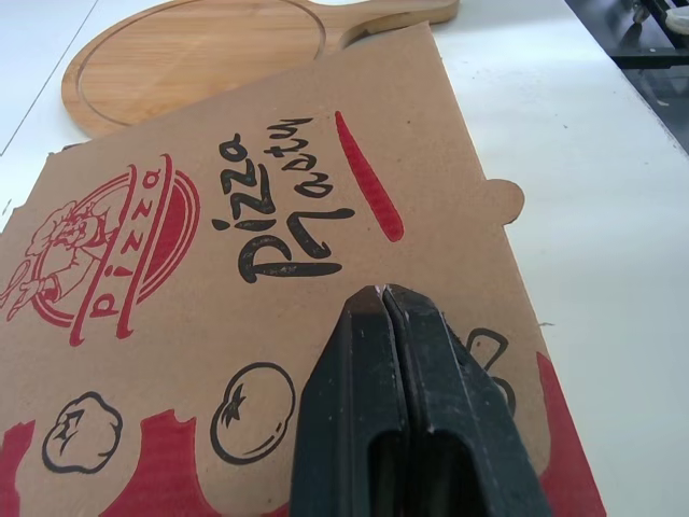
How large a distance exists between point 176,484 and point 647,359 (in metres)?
0.17

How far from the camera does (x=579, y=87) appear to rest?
267 millimetres

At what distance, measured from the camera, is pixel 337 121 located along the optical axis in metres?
0.15

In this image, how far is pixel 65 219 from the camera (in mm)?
166

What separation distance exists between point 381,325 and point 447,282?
0.04m

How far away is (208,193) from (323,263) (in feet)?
0.19

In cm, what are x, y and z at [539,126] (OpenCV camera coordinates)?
(11.5, -7.8, 24.9)

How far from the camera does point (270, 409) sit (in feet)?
0.32

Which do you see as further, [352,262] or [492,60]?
[492,60]

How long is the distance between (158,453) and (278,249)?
6.1 cm

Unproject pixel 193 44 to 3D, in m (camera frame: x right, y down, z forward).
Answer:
(-0.118, -0.163, 0.320)

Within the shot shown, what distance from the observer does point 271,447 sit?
0.09 meters

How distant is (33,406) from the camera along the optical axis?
115 mm

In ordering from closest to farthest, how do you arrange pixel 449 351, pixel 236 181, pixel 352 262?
pixel 449 351 < pixel 352 262 < pixel 236 181

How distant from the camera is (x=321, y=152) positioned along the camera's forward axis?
0.14 m

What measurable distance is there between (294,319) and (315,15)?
29.6 centimetres

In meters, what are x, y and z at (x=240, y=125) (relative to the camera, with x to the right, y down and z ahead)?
(-0.041, -0.052, 0.164)

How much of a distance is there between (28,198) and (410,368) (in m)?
0.19

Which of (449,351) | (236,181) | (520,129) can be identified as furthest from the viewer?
(520,129)

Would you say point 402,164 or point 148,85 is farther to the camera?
point 148,85

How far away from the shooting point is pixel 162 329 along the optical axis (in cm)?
12.0

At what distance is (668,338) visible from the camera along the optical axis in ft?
0.56
